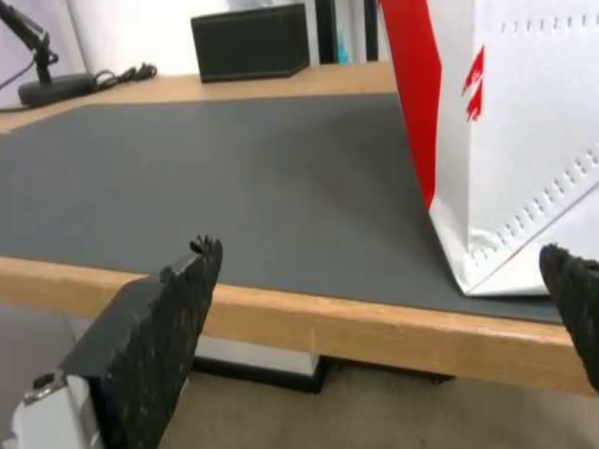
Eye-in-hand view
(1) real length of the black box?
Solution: 8.8 inches.
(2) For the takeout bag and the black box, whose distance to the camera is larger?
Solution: The black box.
